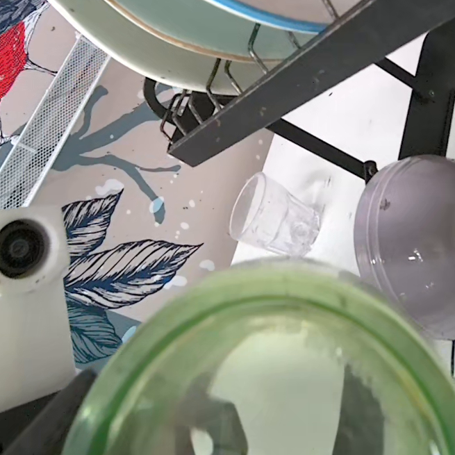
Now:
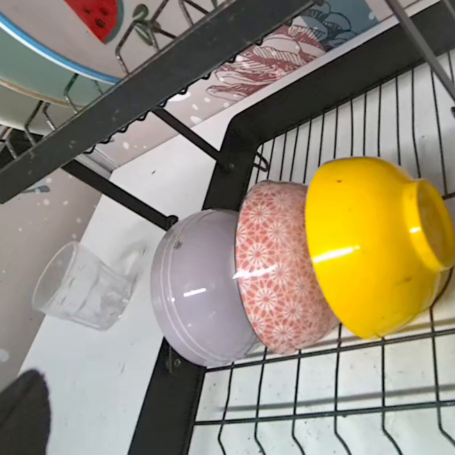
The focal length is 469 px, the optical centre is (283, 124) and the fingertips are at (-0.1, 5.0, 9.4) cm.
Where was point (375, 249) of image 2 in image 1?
out of view
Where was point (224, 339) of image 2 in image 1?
[447, 316]
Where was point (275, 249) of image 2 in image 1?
out of view
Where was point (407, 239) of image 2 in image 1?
out of view
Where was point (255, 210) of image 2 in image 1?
out of view
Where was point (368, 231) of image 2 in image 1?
out of view
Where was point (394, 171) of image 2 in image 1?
out of view
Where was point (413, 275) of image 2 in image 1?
out of view
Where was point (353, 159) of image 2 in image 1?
out of view
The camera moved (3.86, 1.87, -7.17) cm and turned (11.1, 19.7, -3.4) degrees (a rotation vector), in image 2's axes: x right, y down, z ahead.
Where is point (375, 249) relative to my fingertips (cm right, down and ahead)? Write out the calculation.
Same point in image 1: out of view, so can't triangulate
Depth by eye ≈ 26.2 cm
Right of the camera ≈ 5.2 cm
Down from the camera ≈ 6.6 cm
From the fingertips = (right, down, depth) - fingertips = (5.2, 6.6, 26.2) - (-0.1, 5.0, 9.4) = (5.3, 1.6, 16.8) cm
If I closed now, would that point be between the fingertips? no
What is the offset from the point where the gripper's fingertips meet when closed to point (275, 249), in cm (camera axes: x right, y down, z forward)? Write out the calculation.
Same point in image 1: out of view, so can't triangulate
Depth by eye ≈ 29.6 cm
Right of the camera ≈ -0.5 cm
Down from the camera ≈ 7.4 cm
From the fingertips = (right, down, depth) - fingertips = (-0.5, 7.4, 29.6) - (-0.1, 5.0, 9.4) = (-0.4, 2.4, 20.2) cm
If I closed now, would that point be between the fingertips? no
